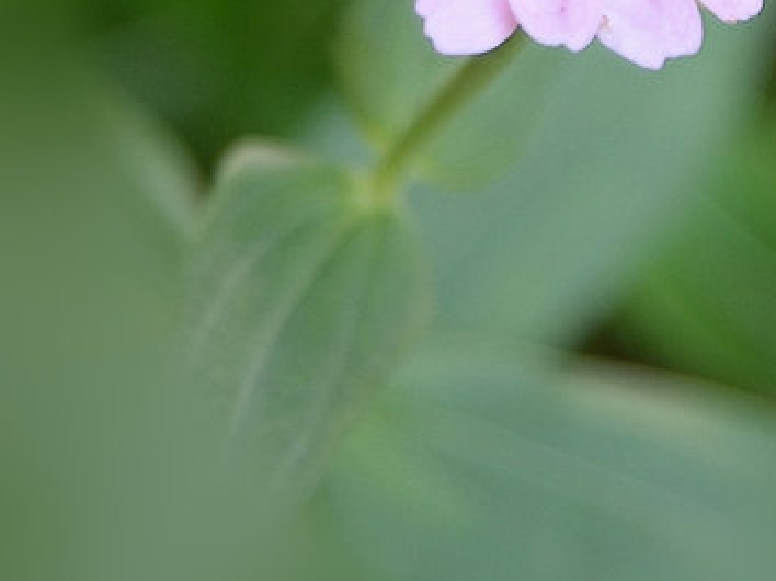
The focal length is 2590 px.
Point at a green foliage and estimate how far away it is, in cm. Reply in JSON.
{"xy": [297, 308], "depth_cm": 28.0}
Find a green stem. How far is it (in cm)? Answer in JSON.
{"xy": [441, 110], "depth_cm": 27.6}
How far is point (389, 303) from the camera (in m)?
0.279
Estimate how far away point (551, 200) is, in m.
0.358
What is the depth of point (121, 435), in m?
0.318
